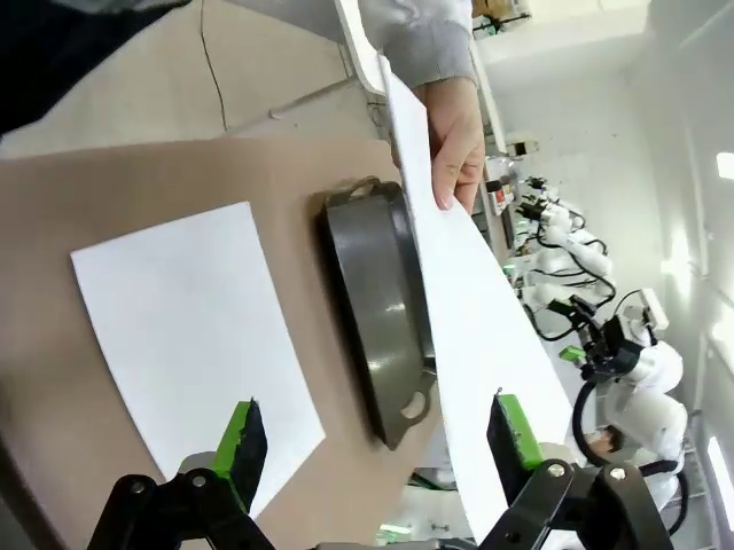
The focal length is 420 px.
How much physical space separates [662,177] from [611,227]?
34.92 inches

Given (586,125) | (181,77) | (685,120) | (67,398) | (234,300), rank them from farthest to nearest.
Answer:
(586,125), (685,120), (181,77), (234,300), (67,398)

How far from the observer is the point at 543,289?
2.130m

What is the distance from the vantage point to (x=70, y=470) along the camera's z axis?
0.212 metres

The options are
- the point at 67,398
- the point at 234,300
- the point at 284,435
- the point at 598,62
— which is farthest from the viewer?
the point at 598,62

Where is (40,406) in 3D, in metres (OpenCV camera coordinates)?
(-0.214, 0.084, 0.204)

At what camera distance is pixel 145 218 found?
0.306 m

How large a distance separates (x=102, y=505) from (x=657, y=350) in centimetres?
76.8

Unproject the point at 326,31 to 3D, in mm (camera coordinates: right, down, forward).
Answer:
(-263, -1681, 2453)

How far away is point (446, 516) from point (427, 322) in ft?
1.391

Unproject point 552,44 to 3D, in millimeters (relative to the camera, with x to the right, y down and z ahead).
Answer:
(1892, -2382, 3415)

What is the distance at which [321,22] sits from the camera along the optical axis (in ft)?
7.769

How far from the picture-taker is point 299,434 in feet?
1.463

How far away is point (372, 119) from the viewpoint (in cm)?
299.3

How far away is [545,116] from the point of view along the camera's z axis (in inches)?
163.75

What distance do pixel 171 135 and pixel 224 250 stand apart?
4.171 feet

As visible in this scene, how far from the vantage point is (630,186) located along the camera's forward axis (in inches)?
157.47

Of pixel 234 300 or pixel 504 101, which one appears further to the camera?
pixel 504 101

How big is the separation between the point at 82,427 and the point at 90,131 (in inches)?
48.43

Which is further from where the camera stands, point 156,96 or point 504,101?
point 504,101

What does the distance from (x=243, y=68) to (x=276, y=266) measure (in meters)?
1.749

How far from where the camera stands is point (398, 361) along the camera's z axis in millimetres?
697

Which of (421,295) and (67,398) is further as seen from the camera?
(421,295)
